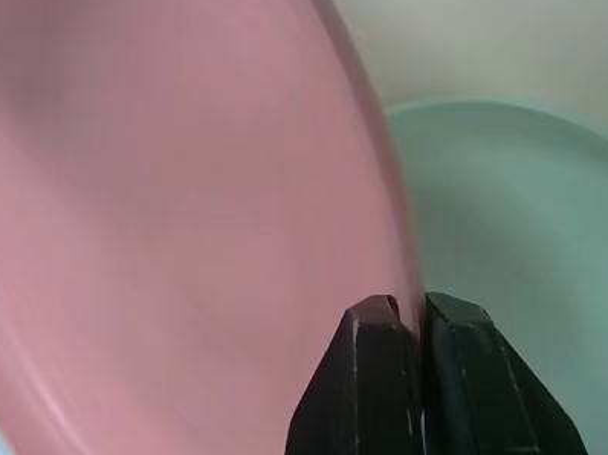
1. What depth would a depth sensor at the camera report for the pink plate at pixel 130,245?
roughly 17.2 centimetres
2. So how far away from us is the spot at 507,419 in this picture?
roughly 6.6 centimetres
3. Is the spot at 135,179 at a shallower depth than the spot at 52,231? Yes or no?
yes
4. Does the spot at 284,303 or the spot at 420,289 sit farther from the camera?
the spot at 284,303
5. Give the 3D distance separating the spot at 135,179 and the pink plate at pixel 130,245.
roughly 2.1 centimetres
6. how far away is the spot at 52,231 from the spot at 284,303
roughly 9.8 centimetres
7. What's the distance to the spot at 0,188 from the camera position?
roughly 20.3 centimetres
